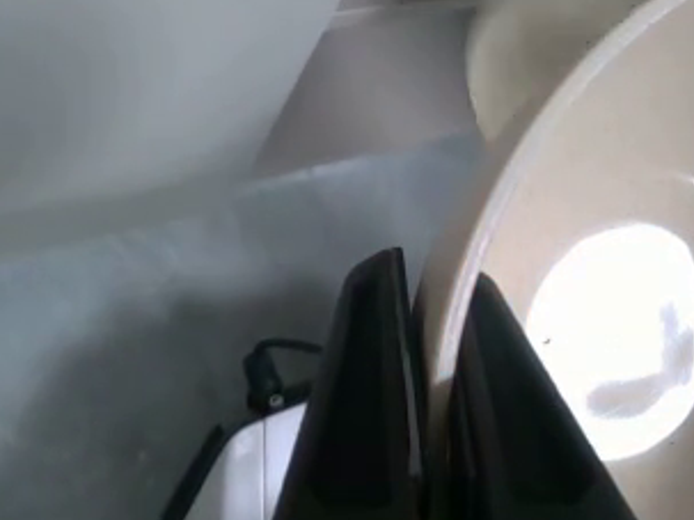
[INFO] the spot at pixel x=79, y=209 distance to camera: 53.4 cm.
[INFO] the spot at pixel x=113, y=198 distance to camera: 52.4 cm.
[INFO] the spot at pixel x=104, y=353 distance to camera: 73.2 cm.
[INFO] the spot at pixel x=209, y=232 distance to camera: 78.6 cm.
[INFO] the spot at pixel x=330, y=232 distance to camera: 82.8 cm.
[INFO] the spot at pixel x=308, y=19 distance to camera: 33.8 cm.
